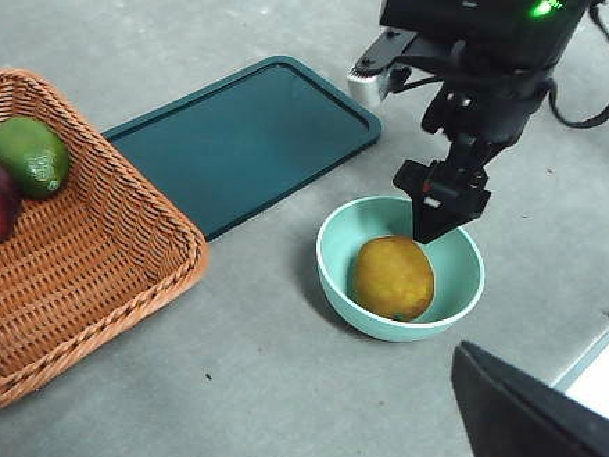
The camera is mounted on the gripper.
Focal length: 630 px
Query: Shooting from very close at one fixed distance, which of the green fruit located at (x=22, y=145) or the brown wicker basket located at (x=99, y=253) would need fewer photos stitched together to cover all of it?
Result: The green fruit
Query: Suppose the length of the brown wicker basket located at (x=99, y=253) minus the length of the green fruit located at (x=22, y=145) came out below zero. Must something have gone wrong?
Result: Yes
